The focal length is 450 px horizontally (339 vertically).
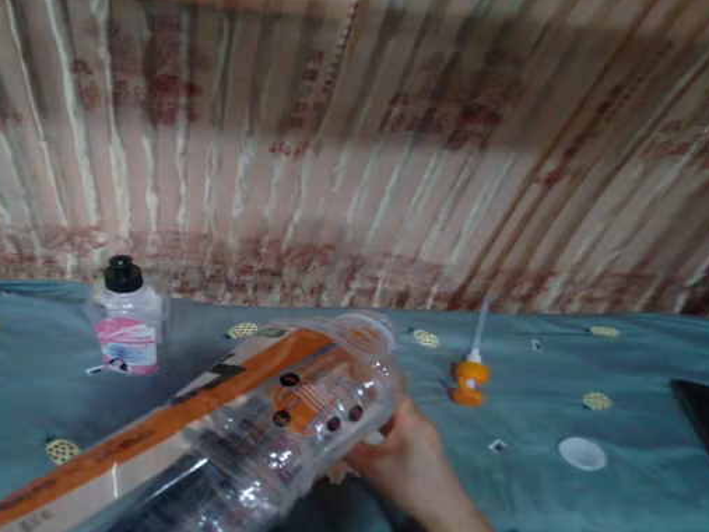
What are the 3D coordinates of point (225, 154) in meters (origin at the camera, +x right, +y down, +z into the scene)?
(-0.273, -0.308, 0.932)

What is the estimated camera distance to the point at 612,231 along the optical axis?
1293mm

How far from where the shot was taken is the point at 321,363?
0.19 meters

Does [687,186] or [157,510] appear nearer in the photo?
[157,510]

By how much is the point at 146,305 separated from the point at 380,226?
0.81m

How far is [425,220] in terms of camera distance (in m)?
1.14

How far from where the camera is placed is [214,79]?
2.619ft

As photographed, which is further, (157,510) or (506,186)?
(506,186)

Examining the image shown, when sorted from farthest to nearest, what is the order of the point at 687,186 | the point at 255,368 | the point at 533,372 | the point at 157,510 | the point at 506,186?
the point at 687,186, the point at 506,186, the point at 533,372, the point at 255,368, the point at 157,510

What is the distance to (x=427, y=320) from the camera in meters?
0.67

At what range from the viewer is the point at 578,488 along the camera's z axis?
49.1 cm

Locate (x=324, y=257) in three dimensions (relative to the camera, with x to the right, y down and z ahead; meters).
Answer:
(-0.082, -0.029, 1.178)

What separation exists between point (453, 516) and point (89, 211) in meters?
1.02

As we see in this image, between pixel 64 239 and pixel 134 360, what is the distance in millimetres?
781

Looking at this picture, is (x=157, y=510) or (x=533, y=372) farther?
(x=533, y=372)

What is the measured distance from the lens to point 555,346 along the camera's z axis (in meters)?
0.70

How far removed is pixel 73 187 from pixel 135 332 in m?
0.75

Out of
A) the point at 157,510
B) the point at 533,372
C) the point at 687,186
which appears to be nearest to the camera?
the point at 157,510

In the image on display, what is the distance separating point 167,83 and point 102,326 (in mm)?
673

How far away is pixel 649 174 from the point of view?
121.1 cm

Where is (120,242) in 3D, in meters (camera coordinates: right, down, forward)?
(-0.576, -0.081, 1.023)

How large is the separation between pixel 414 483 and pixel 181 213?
3.024ft

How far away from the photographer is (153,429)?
0.15m
